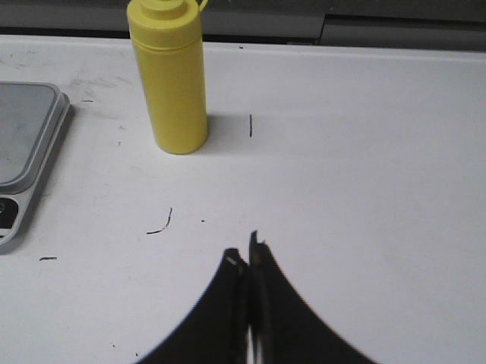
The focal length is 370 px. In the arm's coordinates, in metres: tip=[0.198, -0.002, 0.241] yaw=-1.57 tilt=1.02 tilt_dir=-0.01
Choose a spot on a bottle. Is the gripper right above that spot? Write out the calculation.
Bottle: at (165, 28)
Where the gripper would land: below the picture
Error right in the picture ≈ -0.061 m
Error up in the picture ≈ 0.230 m
Picture right, in the arm's axes = (cos(yaw), sin(yaw)) = (cos(-1.57), sin(-1.57)) = (0.001, -1.000)
Picture up, in the arm's axes = (-sin(yaw), cos(yaw)) = (1.000, 0.001)
Move = error right × picture right + error up × picture up = -0.061 × (0.001, -1.000) + 0.230 × (1.000, 0.001) = (0.230, 0.061) m
Target = tip + move = (0.198, -0.002) + (0.230, 0.061) = (0.428, 0.059) m
Distance to move = √(0.230² + 0.061²) = 0.238 m
Lined up (within 0.02 m)? 0.238 ≥ 0.02, so no
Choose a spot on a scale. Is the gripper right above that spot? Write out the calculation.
Scale: at (34, 109)
Where the gripper would land: below the picture
Error right in the picture ≈ -0.228 m
Error up in the picture ≈ 0.263 m
Picture right, in the arm's axes = (cos(yaw), sin(yaw)) = (cos(-1.57), sin(-1.57)) = (0.001, -1.000)
Picture up, in the arm's axes = (-sin(yaw), cos(yaw)) = (1.000, 0.001)
Move = error right × picture right + error up × picture up = -0.228 × (0.001, -1.000) + 0.263 × (1.000, 0.001) = (0.263, 0.228) m
Target = tip + move = (0.198, -0.002) + (0.263, 0.228) = (0.461, 0.226) m
Distance to move = √(0.263² + 0.228²) = 0.348 m
Lined up (within 0.02 m)? 0.348 ≥ 0.02, so no
